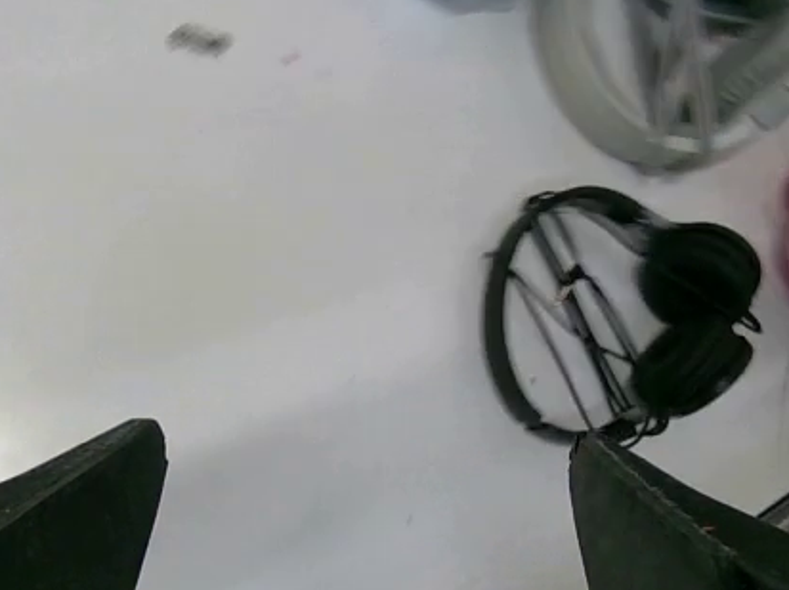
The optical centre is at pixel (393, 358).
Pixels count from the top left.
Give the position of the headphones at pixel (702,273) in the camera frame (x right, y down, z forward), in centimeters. (18.4, -5.0, 44.6)
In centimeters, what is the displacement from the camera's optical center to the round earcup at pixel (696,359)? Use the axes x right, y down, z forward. (17.6, 0.1, 43.5)
